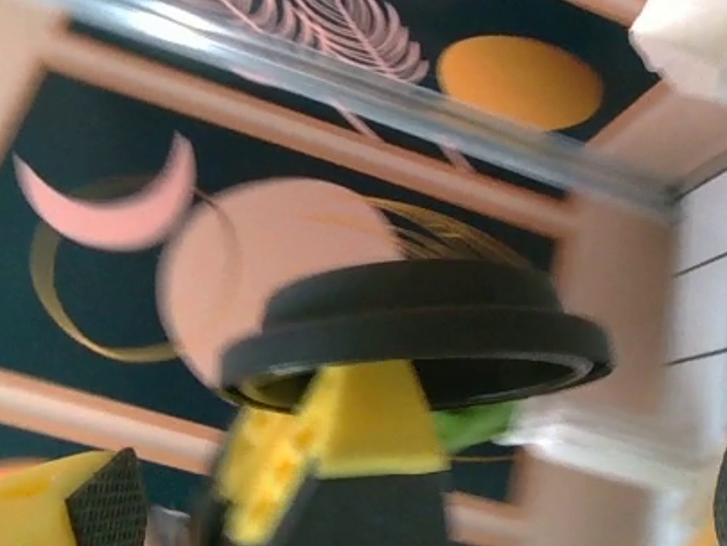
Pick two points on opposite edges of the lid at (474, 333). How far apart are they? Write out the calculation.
Physical size ≈ 7.2 cm
Opposite edges: (244, 336), (603, 332)
Size in the image = √((603 - 244)² + (336 - 332)²) = 359 px
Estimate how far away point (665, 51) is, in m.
0.371
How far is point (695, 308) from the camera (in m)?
0.724
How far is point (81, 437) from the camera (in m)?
0.651
